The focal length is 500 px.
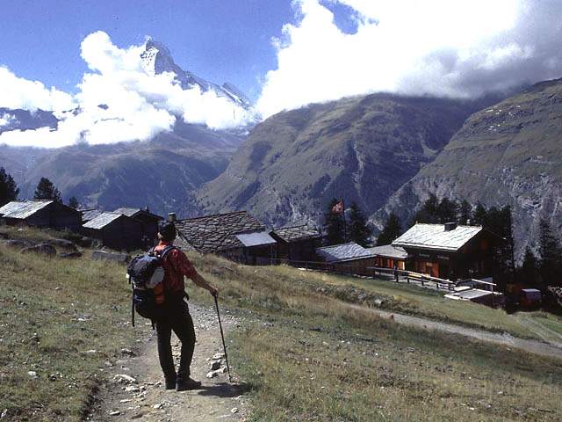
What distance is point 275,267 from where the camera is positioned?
4537 cm

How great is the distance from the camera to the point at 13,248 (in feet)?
83.3

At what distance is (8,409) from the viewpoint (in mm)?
7217

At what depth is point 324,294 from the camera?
34795 mm

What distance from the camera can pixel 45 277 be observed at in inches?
788

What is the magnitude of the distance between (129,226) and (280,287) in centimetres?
3616

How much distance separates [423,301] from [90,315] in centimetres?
3015

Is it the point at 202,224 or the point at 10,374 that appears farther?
the point at 202,224

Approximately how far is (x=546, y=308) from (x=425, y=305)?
31621 mm

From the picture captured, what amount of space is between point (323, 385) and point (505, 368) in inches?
499

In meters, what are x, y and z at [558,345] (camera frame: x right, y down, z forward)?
(16.91, 8.18, 30.74)

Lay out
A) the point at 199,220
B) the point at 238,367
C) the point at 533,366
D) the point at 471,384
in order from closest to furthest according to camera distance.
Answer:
the point at 238,367, the point at 471,384, the point at 533,366, the point at 199,220

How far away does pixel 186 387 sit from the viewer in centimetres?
904

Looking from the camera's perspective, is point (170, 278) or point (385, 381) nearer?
point (170, 278)

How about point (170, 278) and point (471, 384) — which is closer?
point (170, 278)

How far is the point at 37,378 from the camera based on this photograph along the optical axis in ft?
28.1

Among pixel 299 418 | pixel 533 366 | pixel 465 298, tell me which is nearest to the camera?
pixel 299 418

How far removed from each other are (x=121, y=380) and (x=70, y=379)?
1.01 m

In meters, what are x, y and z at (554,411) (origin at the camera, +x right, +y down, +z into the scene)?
(7.06, 5.18, 13.00)

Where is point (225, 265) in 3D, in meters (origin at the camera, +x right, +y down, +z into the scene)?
(-4.16, 4.03, 37.19)

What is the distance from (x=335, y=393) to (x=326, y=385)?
63 centimetres

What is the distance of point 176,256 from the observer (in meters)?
8.93

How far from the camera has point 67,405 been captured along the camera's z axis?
777 centimetres
